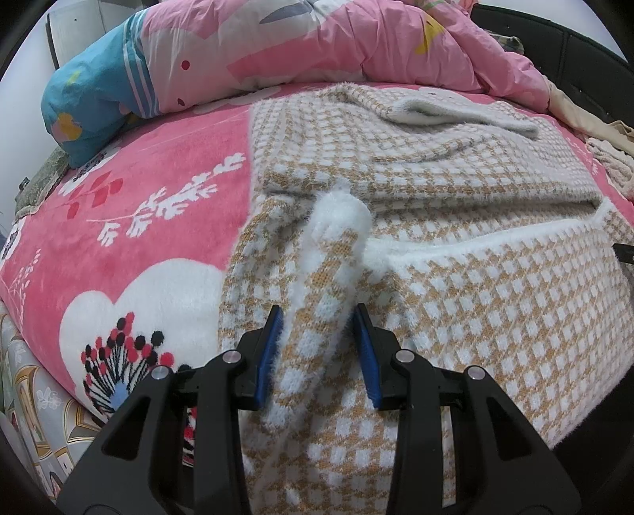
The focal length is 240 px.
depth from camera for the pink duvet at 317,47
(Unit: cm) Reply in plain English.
In this image, the depth of the pink duvet at 317,47 is roughly 31.0 centimetres.
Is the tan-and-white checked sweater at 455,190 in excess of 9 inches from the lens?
No.
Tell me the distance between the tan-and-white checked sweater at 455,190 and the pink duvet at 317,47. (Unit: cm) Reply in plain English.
Going straight from the tan-and-white checked sweater at 455,190 to the pink duvet at 317,47 covers 37.0 centimetres.
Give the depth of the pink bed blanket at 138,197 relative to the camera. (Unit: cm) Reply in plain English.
The distance between the lens and the pink bed blanket at 138,197 is 22.0 centimetres.
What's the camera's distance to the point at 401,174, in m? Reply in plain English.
From the lens, the point at 401,174 is about 0.148 metres away.
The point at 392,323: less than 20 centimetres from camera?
Yes.
